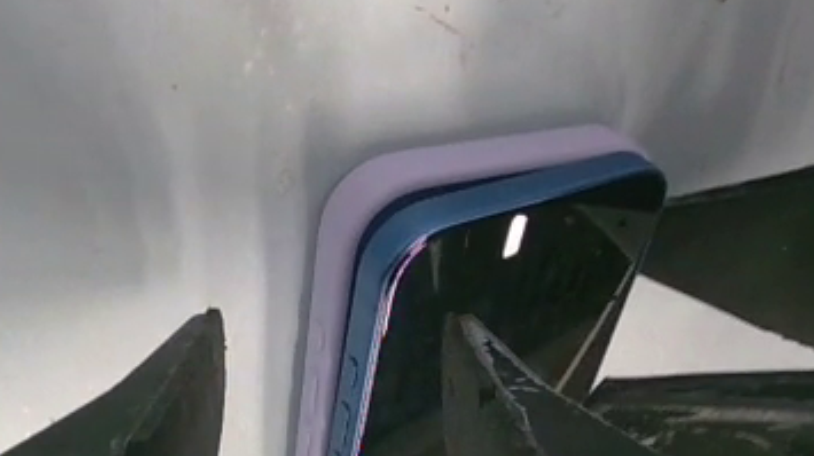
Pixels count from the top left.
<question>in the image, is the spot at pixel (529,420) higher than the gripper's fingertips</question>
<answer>No</answer>
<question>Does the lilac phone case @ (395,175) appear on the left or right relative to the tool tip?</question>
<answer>Right</answer>
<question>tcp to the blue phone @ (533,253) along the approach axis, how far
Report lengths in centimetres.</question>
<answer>2.0 cm</answer>
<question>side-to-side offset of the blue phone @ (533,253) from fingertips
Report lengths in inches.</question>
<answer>Right 1.5 in</answer>
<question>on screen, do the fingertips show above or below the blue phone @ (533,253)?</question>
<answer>Below</answer>
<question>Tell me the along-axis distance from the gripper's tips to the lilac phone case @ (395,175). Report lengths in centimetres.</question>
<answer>2.6 cm</answer>
